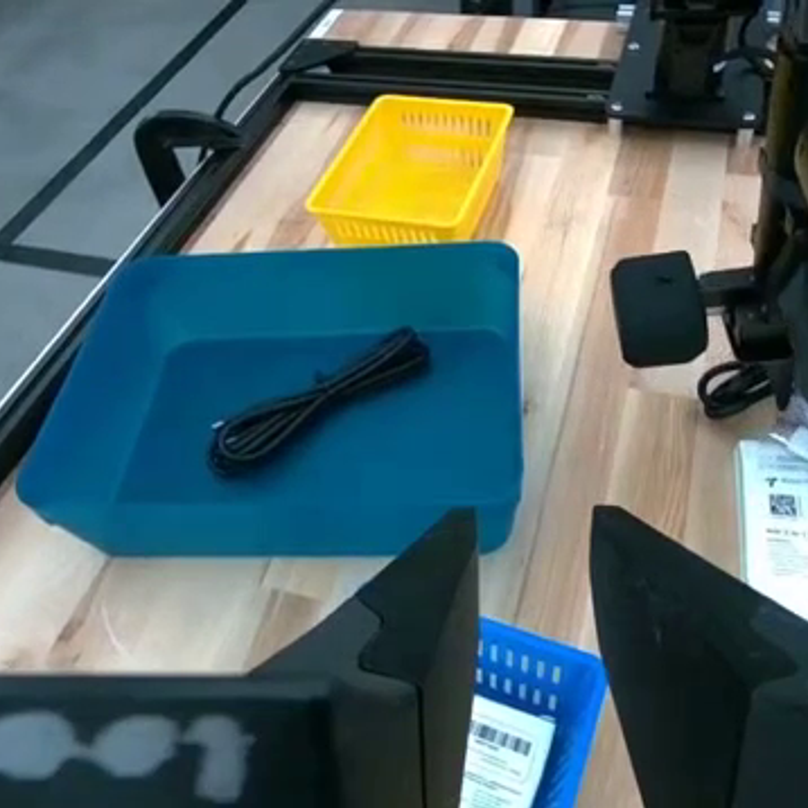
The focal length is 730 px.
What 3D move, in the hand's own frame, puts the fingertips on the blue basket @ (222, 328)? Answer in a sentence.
In the end effector's own frame, reaching the blue basket @ (222, 328) takes a move of 18.5 centimeters left, 6.0 centimeters down and 39.3 centimeters forward.
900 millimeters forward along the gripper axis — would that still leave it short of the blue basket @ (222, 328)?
no
